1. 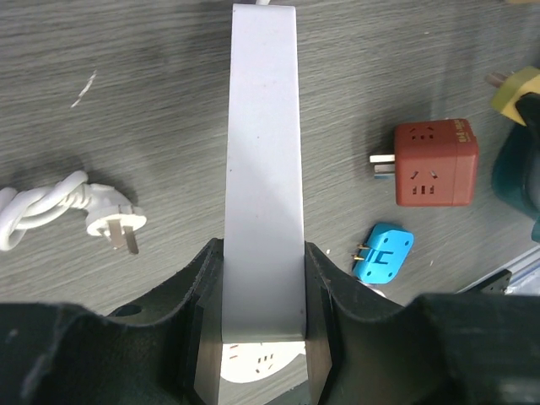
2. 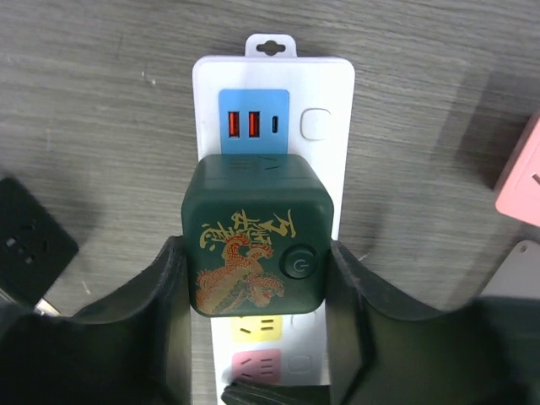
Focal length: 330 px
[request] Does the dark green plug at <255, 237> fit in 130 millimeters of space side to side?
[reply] yes
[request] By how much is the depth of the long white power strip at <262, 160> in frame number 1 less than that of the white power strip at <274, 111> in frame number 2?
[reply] 23 millimeters
